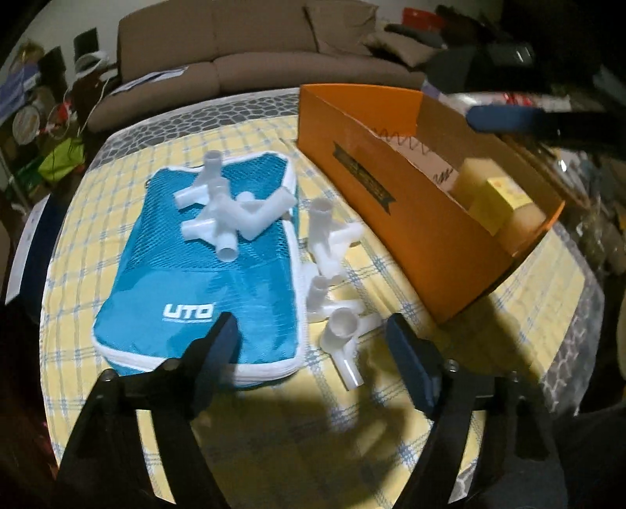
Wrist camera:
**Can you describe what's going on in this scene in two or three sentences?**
A two-fingered black gripper is held over a table covered with a yellow checked cloth. On the table are a blue mesh-topped pouch, several white pipe-like connectors and an open orange box with a few things inside. A brown sofa and some clutter can be seen in the background.

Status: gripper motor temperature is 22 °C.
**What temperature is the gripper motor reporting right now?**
The gripper motor is reporting 22 °C.

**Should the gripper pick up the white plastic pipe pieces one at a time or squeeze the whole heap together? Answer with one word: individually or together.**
Individually

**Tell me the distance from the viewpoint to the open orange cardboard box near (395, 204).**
17.6 cm

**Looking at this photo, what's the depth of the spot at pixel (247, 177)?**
23.5 cm

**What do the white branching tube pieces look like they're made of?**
They appear to be made of smooth white plastic.

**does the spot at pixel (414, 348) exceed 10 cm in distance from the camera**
no

